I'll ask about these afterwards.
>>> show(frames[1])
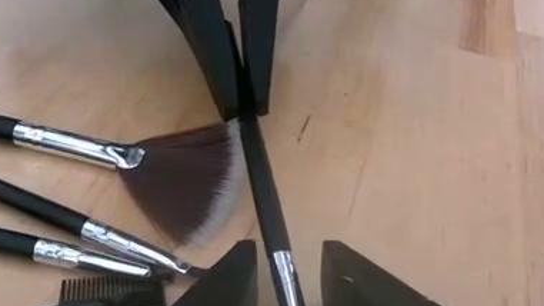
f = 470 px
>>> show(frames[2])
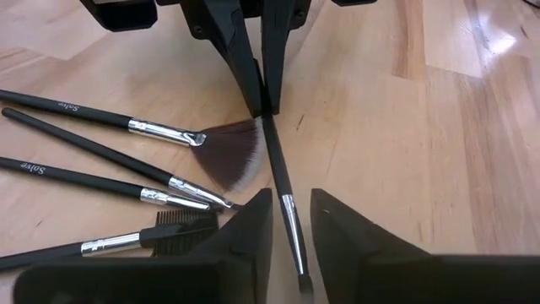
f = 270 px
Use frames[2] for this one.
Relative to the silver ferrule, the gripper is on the right.
